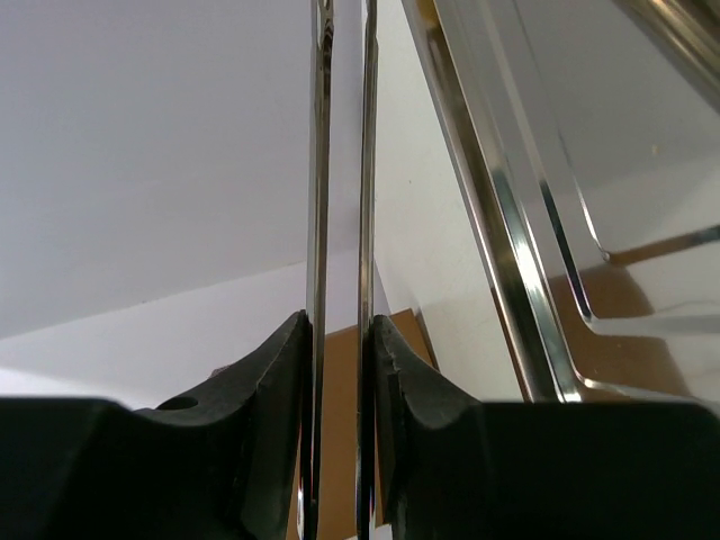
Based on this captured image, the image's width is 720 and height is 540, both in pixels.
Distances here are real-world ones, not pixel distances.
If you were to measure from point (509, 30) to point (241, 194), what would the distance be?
567mm

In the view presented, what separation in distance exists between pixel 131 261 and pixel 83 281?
4.29 inches

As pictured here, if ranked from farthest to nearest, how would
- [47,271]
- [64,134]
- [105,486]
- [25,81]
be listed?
[47,271] > [64,134] > [25,81] > [105,486]

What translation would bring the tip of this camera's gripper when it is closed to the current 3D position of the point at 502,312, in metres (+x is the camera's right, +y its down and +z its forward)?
(0.078, 0.001, 0.073)

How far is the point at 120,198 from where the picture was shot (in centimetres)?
60.9

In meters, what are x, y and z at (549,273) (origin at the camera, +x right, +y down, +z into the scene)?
(0.079, -0.001, 0.184)

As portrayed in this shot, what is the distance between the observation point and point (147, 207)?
647 millimetres

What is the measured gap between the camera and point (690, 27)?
95 millimetres

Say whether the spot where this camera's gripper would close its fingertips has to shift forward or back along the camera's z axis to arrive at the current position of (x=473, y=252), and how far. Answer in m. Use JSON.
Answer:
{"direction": "forward", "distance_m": 0.131}

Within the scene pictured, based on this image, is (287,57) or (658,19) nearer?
(658,19)

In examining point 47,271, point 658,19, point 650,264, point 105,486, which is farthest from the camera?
point 47,271

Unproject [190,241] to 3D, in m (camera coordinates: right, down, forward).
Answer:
(-0.301, -0.063, 0.778)

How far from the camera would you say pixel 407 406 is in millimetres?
74

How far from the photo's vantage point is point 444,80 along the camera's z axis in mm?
231

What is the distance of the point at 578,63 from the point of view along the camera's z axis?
0.133 m

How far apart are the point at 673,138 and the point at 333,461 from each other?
454 mm

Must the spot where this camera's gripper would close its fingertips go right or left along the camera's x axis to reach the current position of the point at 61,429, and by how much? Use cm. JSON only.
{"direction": "left", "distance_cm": 1.6}

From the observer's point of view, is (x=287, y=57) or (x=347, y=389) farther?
(x=347, y=389)

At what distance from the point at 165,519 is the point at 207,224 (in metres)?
0.739

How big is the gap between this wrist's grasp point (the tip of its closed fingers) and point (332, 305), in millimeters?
810

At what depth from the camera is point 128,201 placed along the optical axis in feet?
2.043

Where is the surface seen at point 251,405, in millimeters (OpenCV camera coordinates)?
(-18, 22, 74)

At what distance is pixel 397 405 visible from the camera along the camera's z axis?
0.077 metres

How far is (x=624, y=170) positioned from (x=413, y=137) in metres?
0.246

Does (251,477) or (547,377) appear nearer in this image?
(251,477)

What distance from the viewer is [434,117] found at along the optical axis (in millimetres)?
285

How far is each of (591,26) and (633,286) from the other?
0.077 meters
